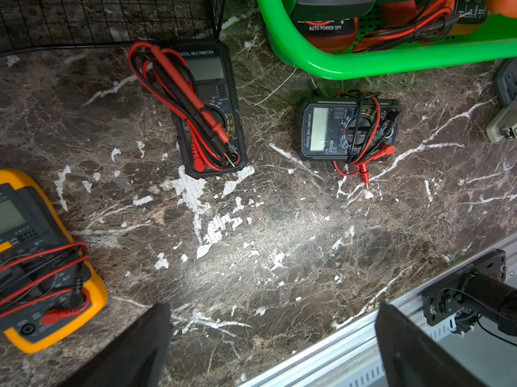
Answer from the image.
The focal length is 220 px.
To line up with the green basket located at (481, 46), the gripper must shift right.
Compared with the jaws, the yellow multimeter located at (16, 224) is off to the left.
You point straight at the broad multimeter located at (205, 55) after moving 63mm to the left and 104mm up.
The remaining forward travel before the fingers are even with the green basket located at (481, 46) is 179mm.
